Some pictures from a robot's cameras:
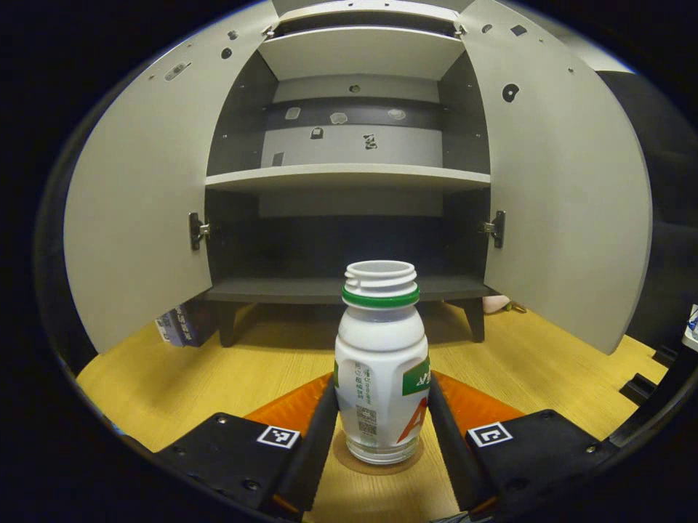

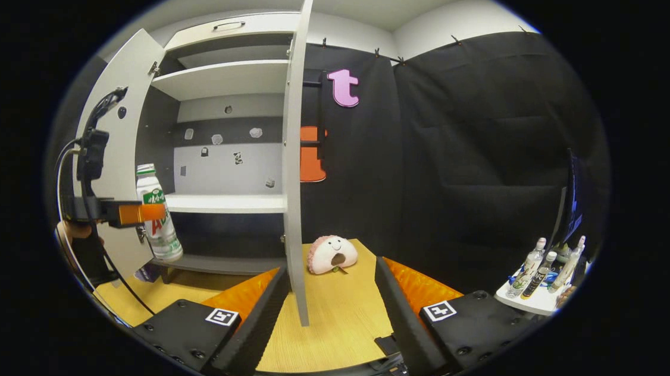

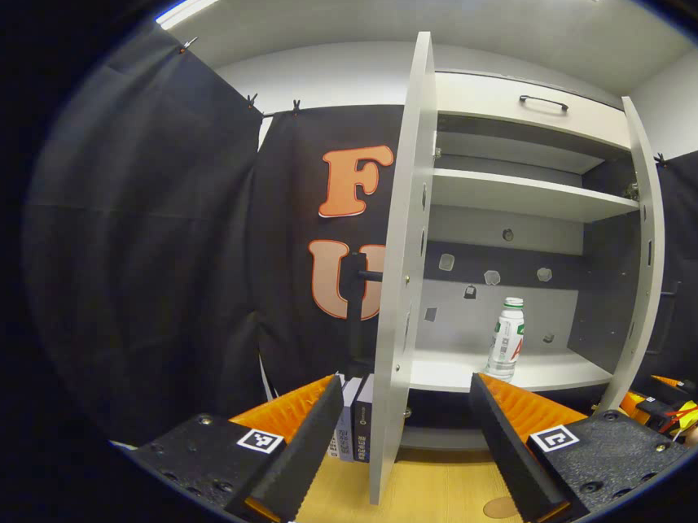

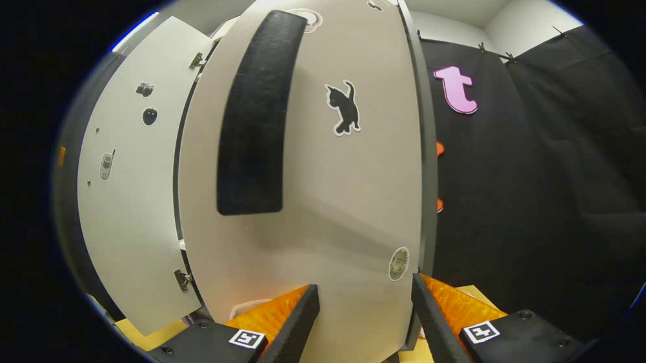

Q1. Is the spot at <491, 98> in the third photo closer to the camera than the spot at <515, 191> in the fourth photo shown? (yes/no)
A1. Yes

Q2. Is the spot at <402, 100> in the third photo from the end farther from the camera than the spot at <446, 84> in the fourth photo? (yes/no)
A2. Yes

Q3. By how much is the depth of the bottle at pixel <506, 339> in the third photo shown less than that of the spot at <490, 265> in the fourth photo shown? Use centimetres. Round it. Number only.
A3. 17

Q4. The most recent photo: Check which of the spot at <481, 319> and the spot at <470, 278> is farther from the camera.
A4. spot at <470, 278>

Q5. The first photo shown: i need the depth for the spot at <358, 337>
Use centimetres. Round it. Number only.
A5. 10

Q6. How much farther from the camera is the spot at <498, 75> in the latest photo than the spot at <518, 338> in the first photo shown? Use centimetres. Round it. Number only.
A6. 24

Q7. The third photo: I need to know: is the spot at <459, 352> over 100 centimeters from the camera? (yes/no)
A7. No

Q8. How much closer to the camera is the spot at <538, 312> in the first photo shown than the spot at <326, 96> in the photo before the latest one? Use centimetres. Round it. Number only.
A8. 82

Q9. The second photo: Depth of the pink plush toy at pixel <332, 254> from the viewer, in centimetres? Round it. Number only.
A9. 70

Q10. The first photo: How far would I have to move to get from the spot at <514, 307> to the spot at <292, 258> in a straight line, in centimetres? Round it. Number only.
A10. 58

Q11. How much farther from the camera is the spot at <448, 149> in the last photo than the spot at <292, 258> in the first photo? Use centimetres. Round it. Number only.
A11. 9

